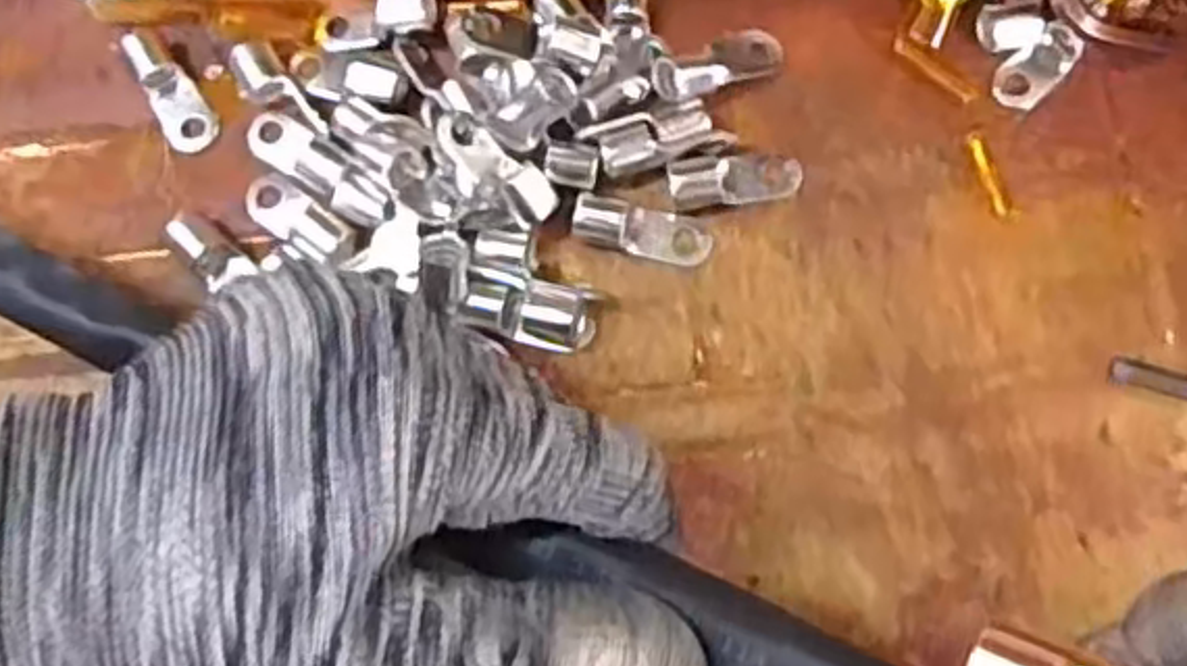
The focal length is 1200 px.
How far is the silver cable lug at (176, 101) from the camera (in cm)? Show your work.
Endpoints: (139, 32), (201, 155)
True size ≈ 3.4 cm
Apparent size = sqrt((201 - 139)^2 + (155 - 32)^2) = 138 px
Distance from the camera = focal length * true size / apparent size = 1200 * 3.4 / 138 = 29.6 cm
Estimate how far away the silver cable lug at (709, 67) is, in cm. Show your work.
Endpoints: (649, 85), (782, 53)
True size ≈ 3.3 cm
Apparent size = sqrt((782 - 649)^2 + (85 - 53)^2) = 137 px
Distance from the camera = focal length * true size / apparent size = 1200 * 3.3 / 137 = 28.9 cm
